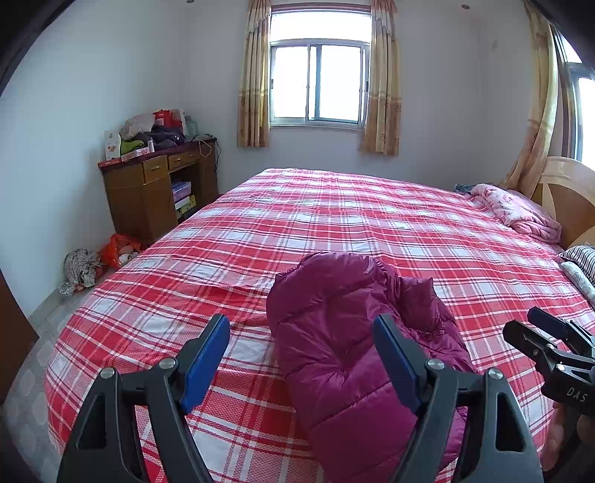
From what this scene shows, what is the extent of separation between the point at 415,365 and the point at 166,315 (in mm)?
364

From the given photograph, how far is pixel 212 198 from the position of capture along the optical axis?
2.311m

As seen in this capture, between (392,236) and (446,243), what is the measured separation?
0.181 meters

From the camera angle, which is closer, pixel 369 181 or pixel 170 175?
pixel 369 181

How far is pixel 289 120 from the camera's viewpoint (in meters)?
2.056

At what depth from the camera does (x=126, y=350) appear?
9.62 inches

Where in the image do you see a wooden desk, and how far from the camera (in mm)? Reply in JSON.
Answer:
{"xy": [156, 193], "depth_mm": 1469}

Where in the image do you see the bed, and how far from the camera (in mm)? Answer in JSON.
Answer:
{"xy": [353, 215], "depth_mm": 729}

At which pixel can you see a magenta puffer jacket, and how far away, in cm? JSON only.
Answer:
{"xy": [346, 334], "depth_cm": 22.7}

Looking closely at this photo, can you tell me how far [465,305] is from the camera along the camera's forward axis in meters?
0.371

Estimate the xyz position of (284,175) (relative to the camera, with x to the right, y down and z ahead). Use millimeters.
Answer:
(-84, -454, 1232)

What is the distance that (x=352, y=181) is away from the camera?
119.3cm

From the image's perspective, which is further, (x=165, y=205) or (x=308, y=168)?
(x=308, y=168)

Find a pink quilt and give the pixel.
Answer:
(517, 211)

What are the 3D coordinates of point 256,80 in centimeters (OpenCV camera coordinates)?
(-42.0, -170.9, 171.8)

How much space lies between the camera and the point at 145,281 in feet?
1.270

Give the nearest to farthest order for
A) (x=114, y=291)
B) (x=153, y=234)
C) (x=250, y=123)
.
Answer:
(x=114, y=291)
(x=153, y=234)
(x=250, y=123)

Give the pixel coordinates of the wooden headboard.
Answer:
(569, 197)

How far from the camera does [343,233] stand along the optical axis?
0.617 m

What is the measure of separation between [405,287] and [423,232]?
463mm

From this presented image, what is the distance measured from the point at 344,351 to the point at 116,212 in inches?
83.52

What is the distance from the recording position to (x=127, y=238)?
1.425m
